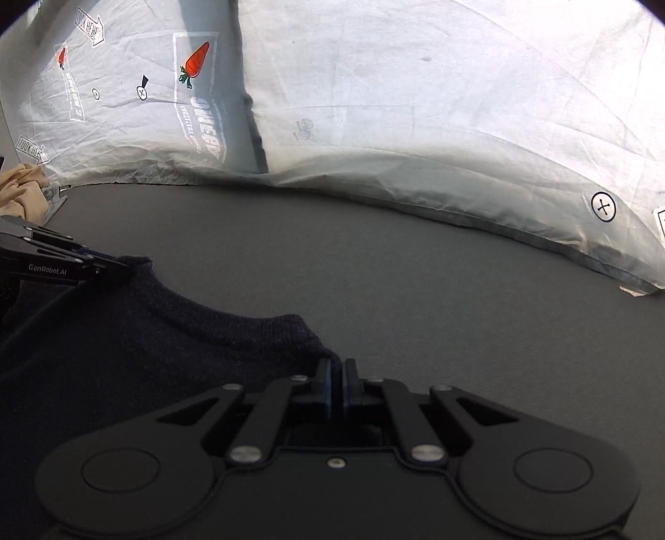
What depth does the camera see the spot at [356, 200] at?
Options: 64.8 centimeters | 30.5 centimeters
30.5 centimeters
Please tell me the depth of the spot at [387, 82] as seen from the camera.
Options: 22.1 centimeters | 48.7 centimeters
22.1 centimeters
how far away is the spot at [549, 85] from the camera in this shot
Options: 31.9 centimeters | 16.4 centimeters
16.4 centimeters
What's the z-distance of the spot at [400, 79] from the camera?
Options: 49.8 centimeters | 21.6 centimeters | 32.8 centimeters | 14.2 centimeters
21.6 centimeters
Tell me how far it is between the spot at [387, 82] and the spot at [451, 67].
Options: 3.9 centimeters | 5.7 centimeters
5.7 centimeters
